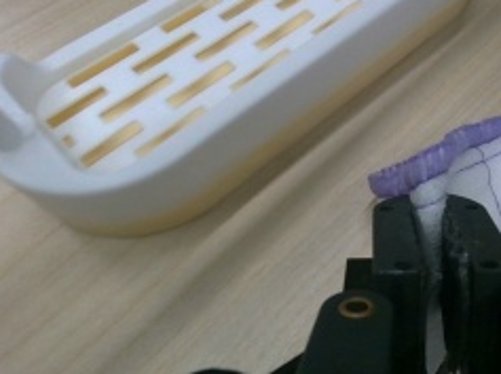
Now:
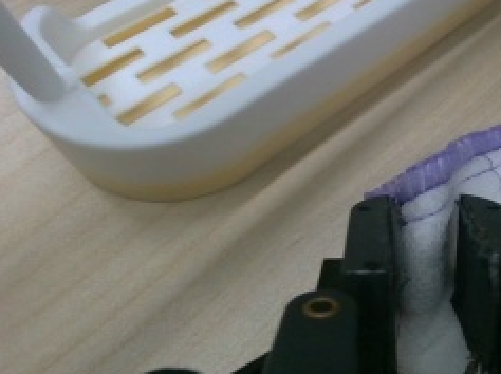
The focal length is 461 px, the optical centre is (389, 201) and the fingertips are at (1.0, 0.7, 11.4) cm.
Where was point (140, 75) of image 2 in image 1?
[103, 113]
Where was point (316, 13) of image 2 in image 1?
[276, 41]
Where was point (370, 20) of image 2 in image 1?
[332, 43]
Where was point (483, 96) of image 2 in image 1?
[446, 112]
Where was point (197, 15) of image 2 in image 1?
[160, 50]
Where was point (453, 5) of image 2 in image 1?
[414, 23]
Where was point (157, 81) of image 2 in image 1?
[120, 119]
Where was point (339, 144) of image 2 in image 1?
[302, 170]
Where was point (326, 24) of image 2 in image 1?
[286, 51]
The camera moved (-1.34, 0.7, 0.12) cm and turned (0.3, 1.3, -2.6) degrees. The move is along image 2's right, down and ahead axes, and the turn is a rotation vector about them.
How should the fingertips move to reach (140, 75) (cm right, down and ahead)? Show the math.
Match in image 1: (103, 113)
Lens distortion: small
Corrected for the turn = (103, 113) rotated by (-0.3, -1.3, 2.6) degrees = (93, 101)
Disparity in x = 93 - 140 = -47 px
Pixels from centre = 93 - 389 = -296 px
Depth = (focal length × move right - pixels from centre × move ahead) / disparity = (461 × (-1.34) - (-296) × 0.12) / (-47) = (-617.74 - (-35.52)) / (-47) = -582.22 / (-47) = 12.4 cm
Right of the camera = (x - centre x) × depth / focal length = (140 - 389) × 12.4 / 461 = -6.7 cm
Down from the camera = (y - centre y) × depth / focal length = (75 - 201) × 12.4 / 461 = -3.4 cm
From the fingertips = (right, down, depth) - fingertips = (-6.7, -3.4, 12.4) - (1.0, 0.7, 11.4) = (-7.7, -4.1, 1.0) cm
Is that point where the fingertips would close? no
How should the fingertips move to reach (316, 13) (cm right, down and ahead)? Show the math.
Match in image 1: (276, 41)
Lens distortion: small
Corrected for the turn = (276, 41) rotated by (-0.3, -1.3, 2.6) degrees = (272, 38)
Disparity in x = 272 - 316 = -44 px
Pixels from centre = 272 - 389 = -117 px
Depth = (focal length × move right - pixels from centre × move ahead) / disparity = (461 × (-1.34) - (-117) × 0.12) / (-44) = (-617.74 - (-14.04)) / (-44) = -603.7 / (-44) = 13.7 cm
Right of the camera = (x - centre x) × depth / focal length = (316 - 389) × 13.7 / 461 = -2.2 cm
Down from the camera = (y - centre y) × depth / focal length = (13 - 201) × 13.7 / 461 = -5.6 cm
From the fingertips = (right, down, depth) - fingertips = (-2.2, -5.6, 13.7) - (1.0, 0.7, 11.4) = (-3.2, -6.3, 2.3) cm
Is that point where the fingertips would close? no
